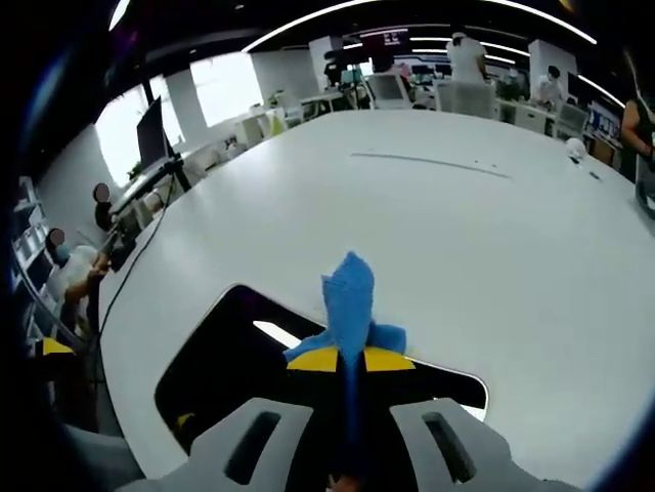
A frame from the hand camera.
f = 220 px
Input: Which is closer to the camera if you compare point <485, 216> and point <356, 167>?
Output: Pretty sure it's point <485, 216>.
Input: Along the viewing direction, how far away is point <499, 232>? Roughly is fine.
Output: Point <499, 232> sits about 18 cm away.
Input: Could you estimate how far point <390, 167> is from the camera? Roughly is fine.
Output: Looks like 32 cm.
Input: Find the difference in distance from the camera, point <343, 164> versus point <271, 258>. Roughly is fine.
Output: 14 cm more distance.
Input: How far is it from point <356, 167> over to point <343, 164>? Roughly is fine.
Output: 3 cm or so.
